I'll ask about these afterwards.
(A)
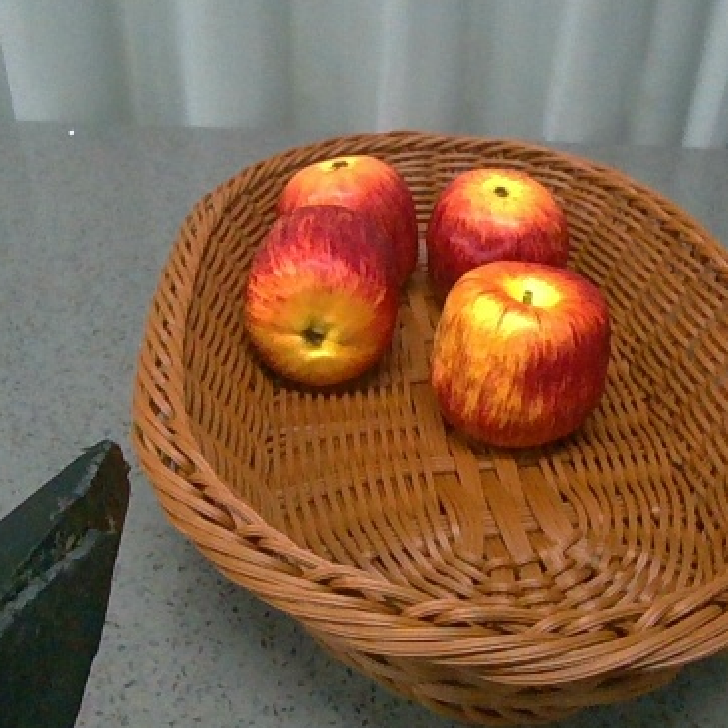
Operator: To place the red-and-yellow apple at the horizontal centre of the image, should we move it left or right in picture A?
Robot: Left
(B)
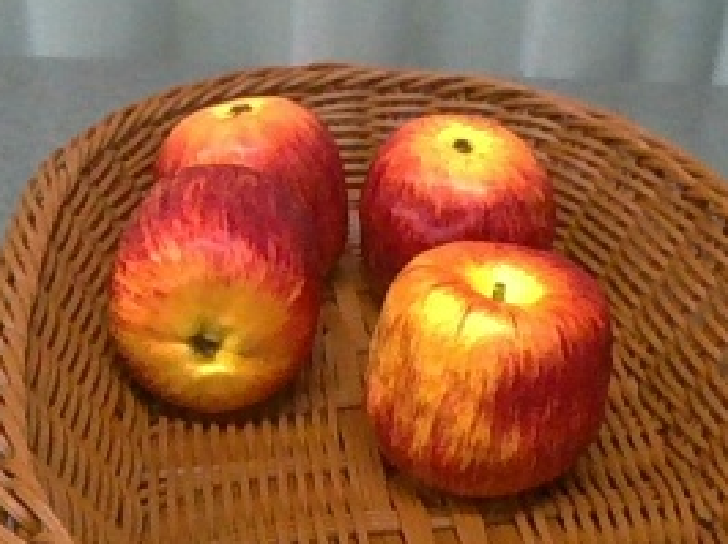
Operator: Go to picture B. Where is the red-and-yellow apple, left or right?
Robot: Right
